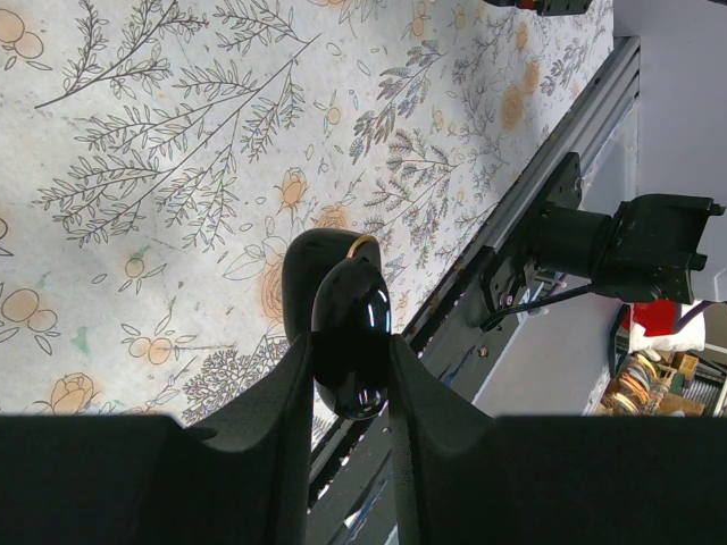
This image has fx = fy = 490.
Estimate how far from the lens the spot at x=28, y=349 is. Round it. The depth is 7 inches.
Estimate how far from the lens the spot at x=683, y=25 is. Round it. The depth is 22 inches.
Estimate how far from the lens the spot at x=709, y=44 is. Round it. The depth is 22 inches.
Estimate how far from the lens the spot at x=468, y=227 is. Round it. The depth is 16 inches.
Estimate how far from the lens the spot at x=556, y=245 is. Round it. The depth is 18 inches.
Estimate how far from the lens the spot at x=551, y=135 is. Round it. The depth is 19 inches.
